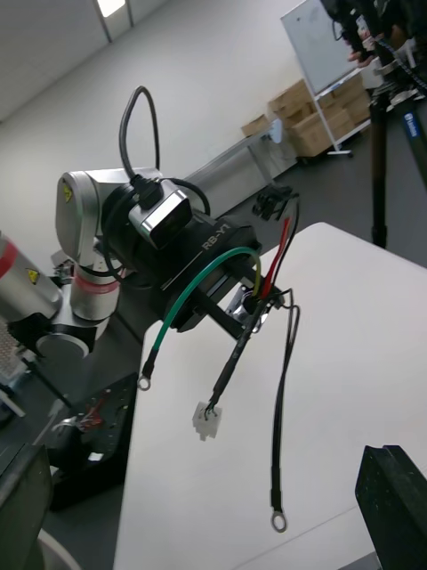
Prompt: If you measured from the camera, would pixel (71,61) or pixel (337,516) be closer?
Response: pixel (337,516)

Prompt: Assess if pixel (231,194) is at a larger distance from the camera than pixel (305,408).
Response: yes

Prompt: what depth is pixel (373,127) at
Response: 3.3 ft

Prompt: Give the 3D distance separating pixel (373,127) and pixel (36,167).
Response: 16.6 ft

Prompt: For this image, determine the depth of pixel (43,49).
Response: 12.8 ft

Prompt: Work out how far pixel (231,194) is from pixel (337,516).
Response: 16.8 ft

Prompt: What is the Euclidean distance between pixel (43,49) and pixel (305,408)?
Response: 15.8 ft

Prompt: Need depth of pixel (36,167) from the camera.
Response: 16.2 ft

